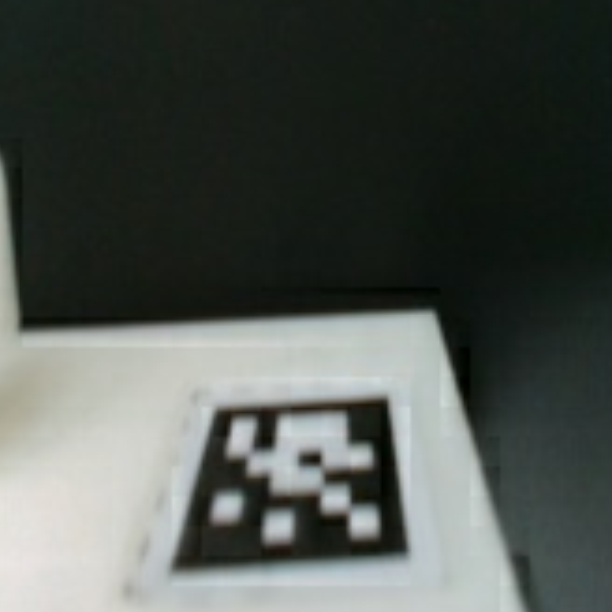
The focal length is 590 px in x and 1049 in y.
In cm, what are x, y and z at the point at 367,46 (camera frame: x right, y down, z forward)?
(0.9, -2.1, 8.4)

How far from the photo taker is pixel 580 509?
9.4cm

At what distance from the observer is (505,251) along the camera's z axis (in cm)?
8.8

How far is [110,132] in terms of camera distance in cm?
8.7

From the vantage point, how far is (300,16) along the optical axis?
84mm

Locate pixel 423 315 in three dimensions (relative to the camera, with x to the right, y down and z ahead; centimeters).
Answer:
(1.8, 0.1, 8.8)

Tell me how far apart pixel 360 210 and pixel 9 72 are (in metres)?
0.05

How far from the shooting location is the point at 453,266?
88 millimetres

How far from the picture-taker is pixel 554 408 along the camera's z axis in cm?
9.2

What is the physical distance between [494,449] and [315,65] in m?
0.04

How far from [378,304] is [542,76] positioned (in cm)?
3.1

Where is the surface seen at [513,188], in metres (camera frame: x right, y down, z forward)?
(0.031, -0.010, 0.086)

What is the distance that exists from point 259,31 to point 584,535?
0.07 metres

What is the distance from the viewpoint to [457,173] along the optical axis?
3.39 inches

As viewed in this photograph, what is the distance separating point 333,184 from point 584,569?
56 millimetres

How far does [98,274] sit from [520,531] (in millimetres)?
70

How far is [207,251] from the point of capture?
89mm

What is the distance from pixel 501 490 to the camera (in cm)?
9.4
